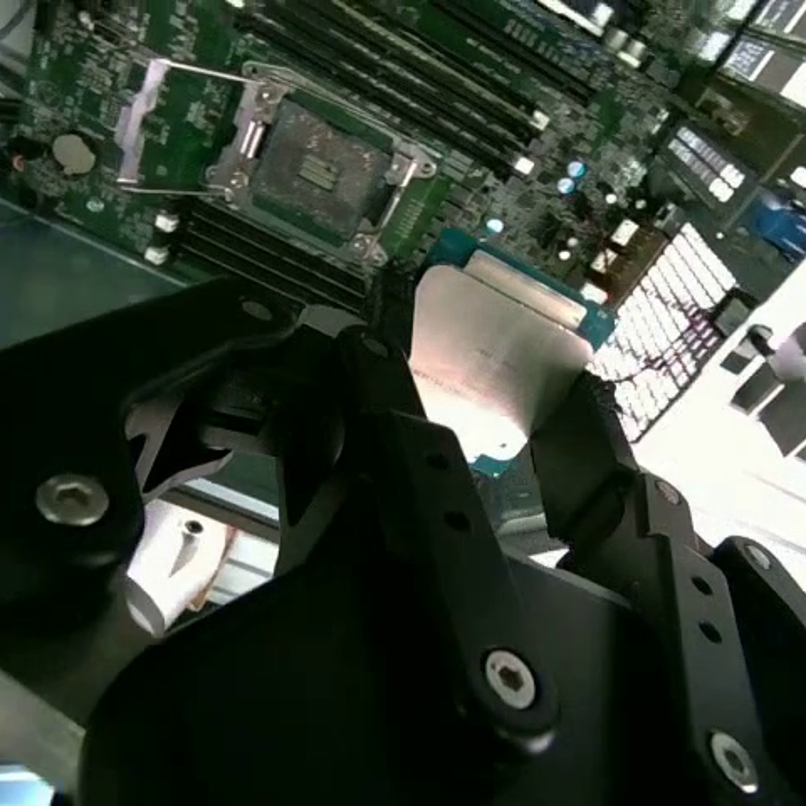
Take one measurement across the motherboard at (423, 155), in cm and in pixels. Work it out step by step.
Actual size ~ 31.9 cm
Opposite edges: (14, 155), (650, 155)
Size in pixels = 650 - 14 = 636 px
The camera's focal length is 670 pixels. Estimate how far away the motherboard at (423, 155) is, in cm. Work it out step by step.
Distance from the camera = focal length * actual size / size in pixels = 670 * 31.9 / 636 = 33.6 cm
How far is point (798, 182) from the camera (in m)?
0.230
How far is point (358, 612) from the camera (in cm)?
7.1
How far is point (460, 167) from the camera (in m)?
0.337
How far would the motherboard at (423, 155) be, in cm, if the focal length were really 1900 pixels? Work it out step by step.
Distance from the camera = focal length * actual size / size in pixels = 1900 * 31.9 / 636 = 95.3 cm
